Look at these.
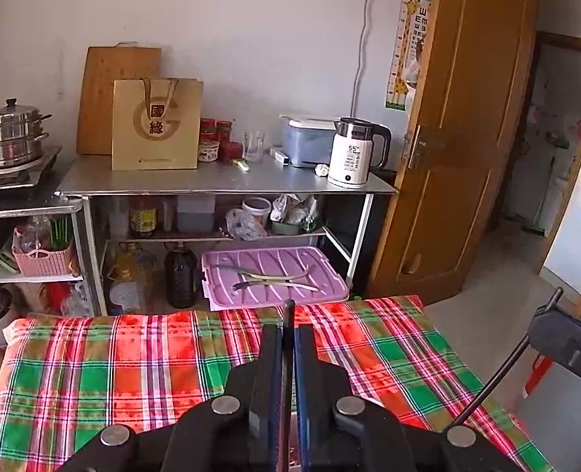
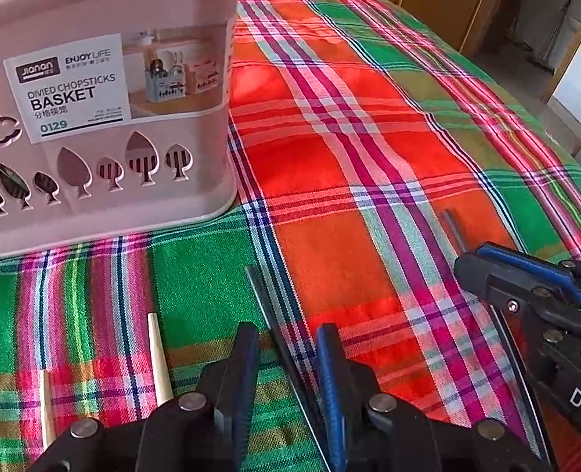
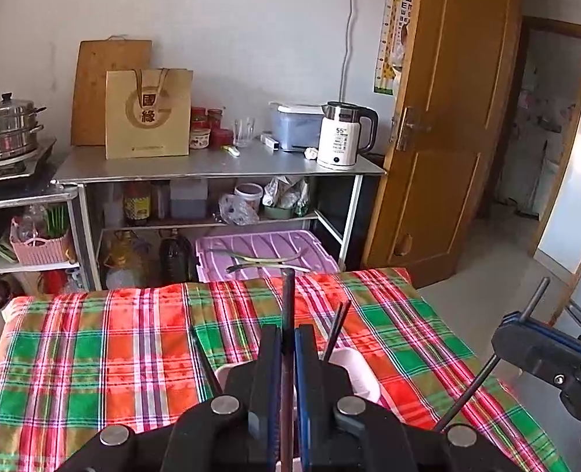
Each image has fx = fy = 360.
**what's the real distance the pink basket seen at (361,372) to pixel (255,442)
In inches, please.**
roughly 12 inches

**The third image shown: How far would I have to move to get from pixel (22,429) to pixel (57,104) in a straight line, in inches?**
roughly 53 inches

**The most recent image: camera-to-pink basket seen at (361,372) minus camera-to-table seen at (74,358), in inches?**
roughly -4 inches

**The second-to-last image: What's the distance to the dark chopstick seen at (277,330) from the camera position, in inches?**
roughly 5 inches

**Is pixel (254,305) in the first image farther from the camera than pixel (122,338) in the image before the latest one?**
yes

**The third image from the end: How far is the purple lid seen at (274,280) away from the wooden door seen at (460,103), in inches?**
roughly 42 inches

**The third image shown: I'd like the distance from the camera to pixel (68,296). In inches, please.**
roughly 22 inches

